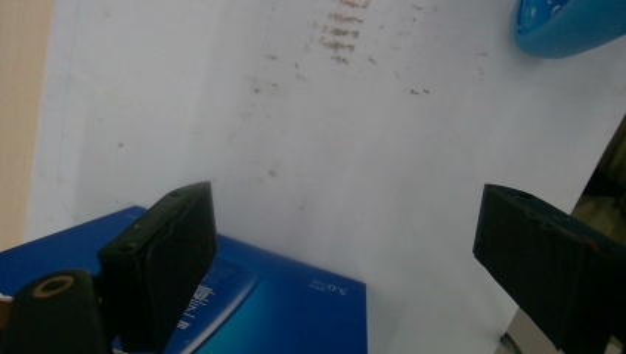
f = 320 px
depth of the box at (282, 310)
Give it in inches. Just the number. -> 9.2
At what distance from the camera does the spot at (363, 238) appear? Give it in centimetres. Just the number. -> 29.9
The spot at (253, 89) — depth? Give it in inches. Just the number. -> 11.4
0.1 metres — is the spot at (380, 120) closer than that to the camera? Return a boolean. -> False
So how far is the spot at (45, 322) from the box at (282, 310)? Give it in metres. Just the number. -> 0.198
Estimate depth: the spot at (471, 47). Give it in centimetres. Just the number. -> 25.9
